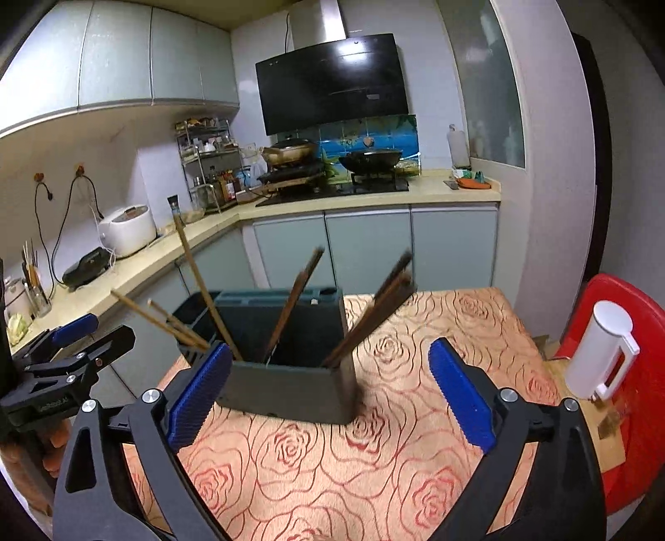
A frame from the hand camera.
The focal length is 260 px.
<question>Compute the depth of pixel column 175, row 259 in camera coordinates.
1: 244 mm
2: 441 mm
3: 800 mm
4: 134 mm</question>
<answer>3</answer>
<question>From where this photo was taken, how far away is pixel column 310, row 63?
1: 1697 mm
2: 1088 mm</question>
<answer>2</answer>
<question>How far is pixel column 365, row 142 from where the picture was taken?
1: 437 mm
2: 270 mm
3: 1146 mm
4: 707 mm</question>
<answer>3</answer>
